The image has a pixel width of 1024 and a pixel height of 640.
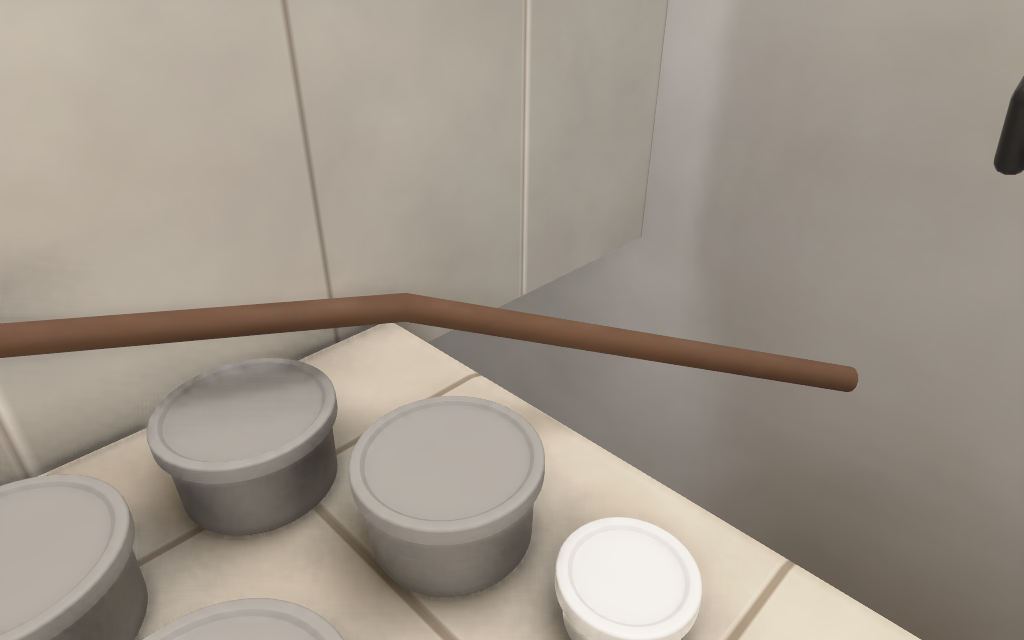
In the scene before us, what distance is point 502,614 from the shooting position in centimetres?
28.9

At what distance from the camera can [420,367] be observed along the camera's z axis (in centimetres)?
45.1

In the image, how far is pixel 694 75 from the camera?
2.720 feet

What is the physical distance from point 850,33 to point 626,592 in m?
0.668

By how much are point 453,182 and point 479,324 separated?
0.192 m

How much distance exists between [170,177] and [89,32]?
3.07 inches

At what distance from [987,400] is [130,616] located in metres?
0.823

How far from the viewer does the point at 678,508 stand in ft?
1.122

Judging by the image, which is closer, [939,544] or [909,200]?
[909,200]

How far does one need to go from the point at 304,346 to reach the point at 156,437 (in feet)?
0.533

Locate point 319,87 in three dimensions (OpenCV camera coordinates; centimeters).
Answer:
(-11.9, -14.4, 40.7)

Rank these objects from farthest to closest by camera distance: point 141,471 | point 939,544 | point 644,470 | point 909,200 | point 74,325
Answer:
1. point 644,470
2. point 939,544
3. point 909,200
4. point 141,471
5. point 74,325

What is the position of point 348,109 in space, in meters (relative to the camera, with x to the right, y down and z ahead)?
(-0.106, -0.137, 0.426)

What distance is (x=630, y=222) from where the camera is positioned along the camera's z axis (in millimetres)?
727

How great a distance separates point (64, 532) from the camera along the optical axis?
266 mm

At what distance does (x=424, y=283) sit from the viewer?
20.98 inches

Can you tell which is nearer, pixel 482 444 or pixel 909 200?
pixel 482 444

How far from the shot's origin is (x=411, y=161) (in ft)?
1.570

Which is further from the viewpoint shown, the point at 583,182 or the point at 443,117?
the point at 583,182

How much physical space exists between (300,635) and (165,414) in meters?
0.157

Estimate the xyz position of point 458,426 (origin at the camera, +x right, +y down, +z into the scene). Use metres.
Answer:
(-0.026, 0.053, 0.324)

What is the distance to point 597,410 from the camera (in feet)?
3.921

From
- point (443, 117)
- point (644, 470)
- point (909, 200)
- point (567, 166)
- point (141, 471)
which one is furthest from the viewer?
point (644, 470)
